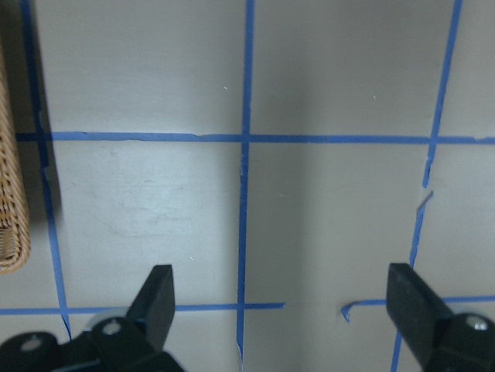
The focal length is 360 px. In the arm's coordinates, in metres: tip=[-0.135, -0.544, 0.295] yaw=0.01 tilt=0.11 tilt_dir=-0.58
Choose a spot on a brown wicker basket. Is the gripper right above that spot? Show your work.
Brown wicker basket: at (14, 232)
Where the gripper would land: (246, 152)
Offset right in the picture ≈ -0.254 m
Offset up in the picture ≈ -0.067 m
Picture right, in the arm's axes = (cos(yaw), sin(yaw)) = (cos(0.01), sin(0.01)) = (1.000, 0.010)
Picture up, in the arm's axes = (-sin(yaw), cos(yaw)) = (-0.010, 1.000)
Move = offset right × picture right + offset up × picture up = -0.254 × (1.000, 0.010) + (-0.067) × (-0.010, 1.000) = (-0.253, -0.070) m
Goal = tip + move = (-0.135, -0.544) + (-0.253, -0.070) = (-0.388, -0.614) m
Distance to move = √((-0.253)² + (-0.070)²) = 0.263 m
Lined up (within 0.02 m)? 0.263 ≥ 0.02, so no
